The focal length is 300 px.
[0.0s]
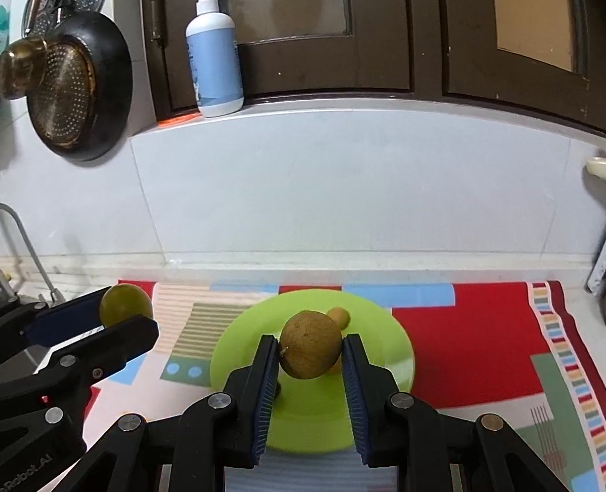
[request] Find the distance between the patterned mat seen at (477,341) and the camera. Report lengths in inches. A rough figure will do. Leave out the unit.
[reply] 12
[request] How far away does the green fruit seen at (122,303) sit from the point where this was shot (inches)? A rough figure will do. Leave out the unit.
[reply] 5
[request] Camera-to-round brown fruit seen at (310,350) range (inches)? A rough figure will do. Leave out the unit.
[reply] 4
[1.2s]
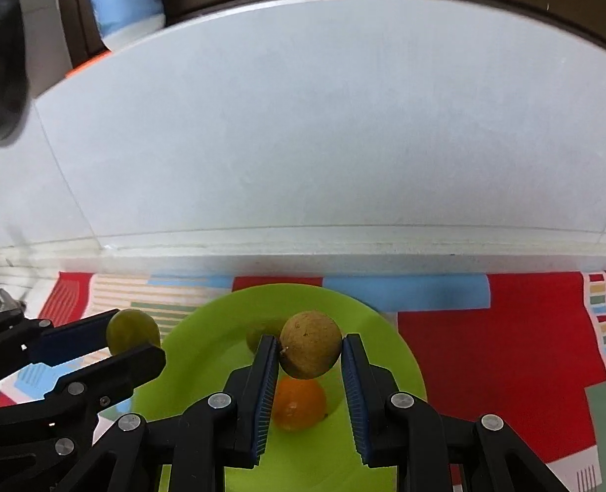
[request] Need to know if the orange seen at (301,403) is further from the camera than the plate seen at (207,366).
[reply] No.
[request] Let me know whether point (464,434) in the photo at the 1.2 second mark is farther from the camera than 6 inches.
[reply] No.
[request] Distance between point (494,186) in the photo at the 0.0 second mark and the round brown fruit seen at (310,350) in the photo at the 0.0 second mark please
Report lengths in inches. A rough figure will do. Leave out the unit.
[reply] 13
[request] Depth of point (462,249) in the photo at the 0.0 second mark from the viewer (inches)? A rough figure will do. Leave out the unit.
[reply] 15
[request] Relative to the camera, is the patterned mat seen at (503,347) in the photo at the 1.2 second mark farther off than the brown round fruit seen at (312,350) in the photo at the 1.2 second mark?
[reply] Yes.
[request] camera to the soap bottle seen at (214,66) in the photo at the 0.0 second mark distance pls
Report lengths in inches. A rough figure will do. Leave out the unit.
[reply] 12
